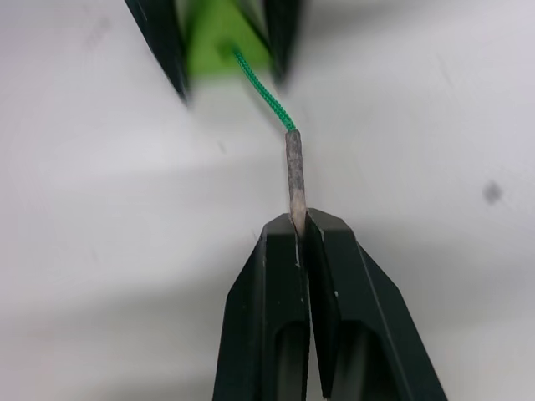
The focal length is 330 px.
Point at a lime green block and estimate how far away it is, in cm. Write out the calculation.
Pixel: (220, 27)
Endpoints: (189, 38), (256, 34)
Size in pixels = sqrt((256 - 189)^2 + (38 - 34)^2) = 67 px
True size ≈ 2.2 cm
Distance = focal length * true size / size in pixels = 330 * 2.2 / 67 = 10.8 cm
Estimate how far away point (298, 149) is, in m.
0.11
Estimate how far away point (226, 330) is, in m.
0.06
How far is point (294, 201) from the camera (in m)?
0.10
